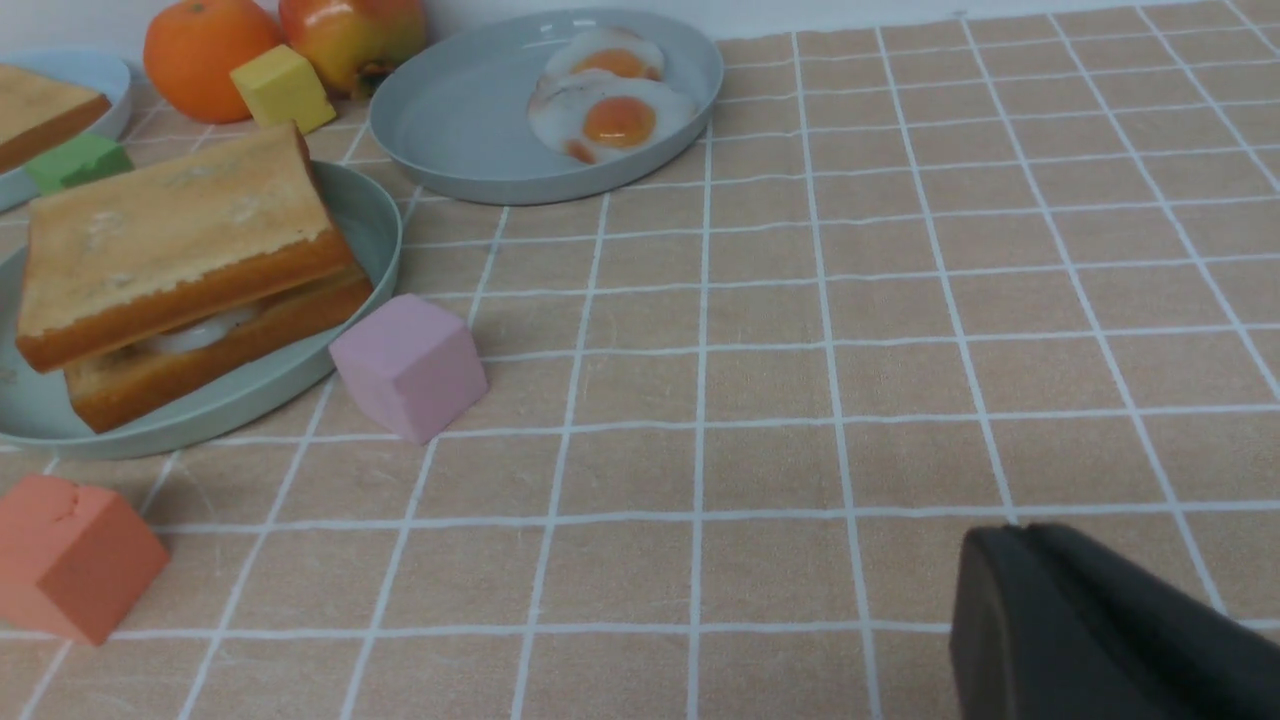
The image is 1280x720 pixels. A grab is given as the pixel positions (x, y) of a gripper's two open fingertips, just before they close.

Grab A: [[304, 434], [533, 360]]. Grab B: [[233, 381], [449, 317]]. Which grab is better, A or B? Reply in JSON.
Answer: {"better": "A", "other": "slips"}

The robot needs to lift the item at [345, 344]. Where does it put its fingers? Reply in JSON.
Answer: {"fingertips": [[334, 414], [500, 358]]}

